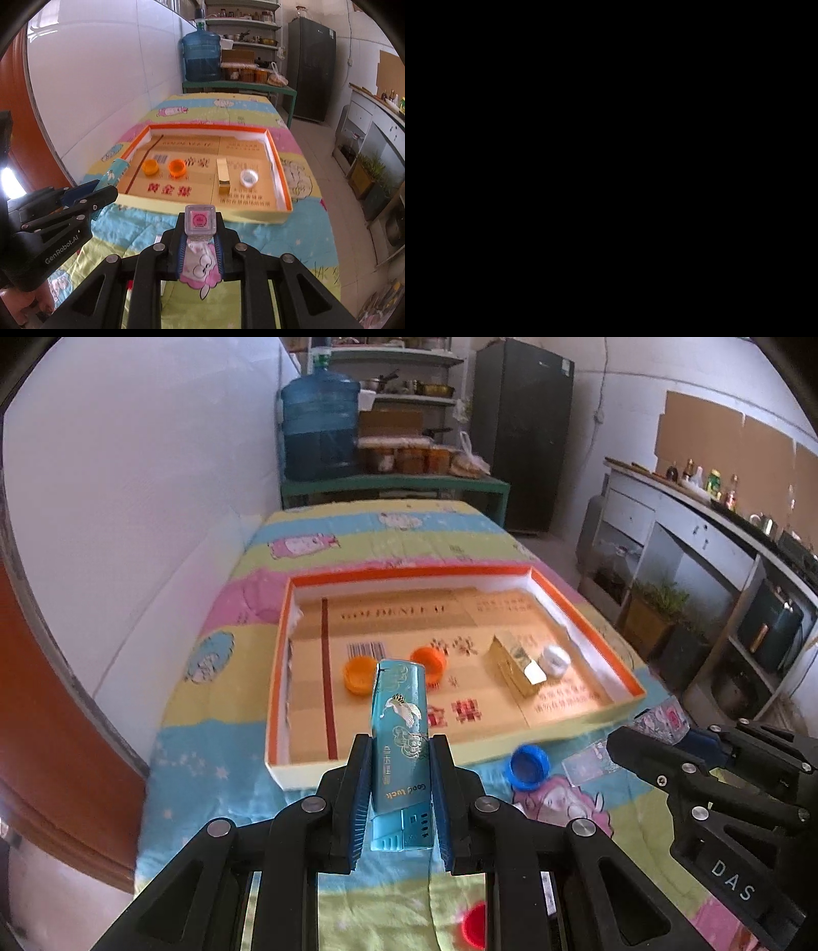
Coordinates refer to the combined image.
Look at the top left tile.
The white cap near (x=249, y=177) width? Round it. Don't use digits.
three centimetres
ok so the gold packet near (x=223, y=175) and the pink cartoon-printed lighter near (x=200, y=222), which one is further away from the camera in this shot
the gold packet
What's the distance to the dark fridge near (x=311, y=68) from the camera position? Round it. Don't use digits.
one hundred eighteen centimetres
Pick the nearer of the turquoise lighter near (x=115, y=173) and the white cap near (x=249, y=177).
the turquoise lighter
